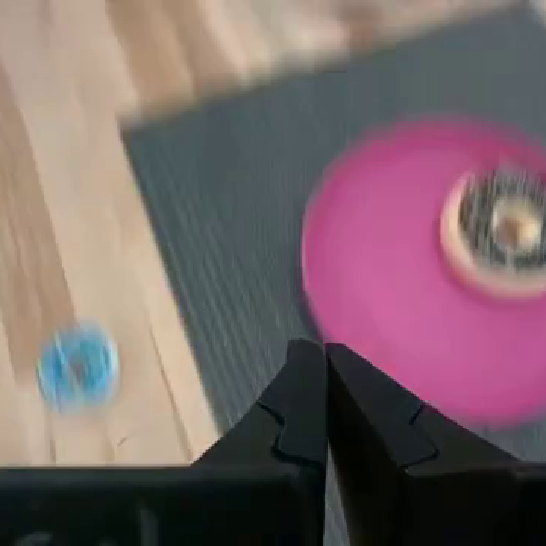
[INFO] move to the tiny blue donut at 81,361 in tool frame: left: 13 cm / down: 9 cm / forward: 16 cm
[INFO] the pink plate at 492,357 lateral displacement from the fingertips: right: 12 cm
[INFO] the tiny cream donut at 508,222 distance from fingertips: 24 cm
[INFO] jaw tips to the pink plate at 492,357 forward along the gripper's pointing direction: 17 cm
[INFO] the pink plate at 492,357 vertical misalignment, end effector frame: down: 9 cm
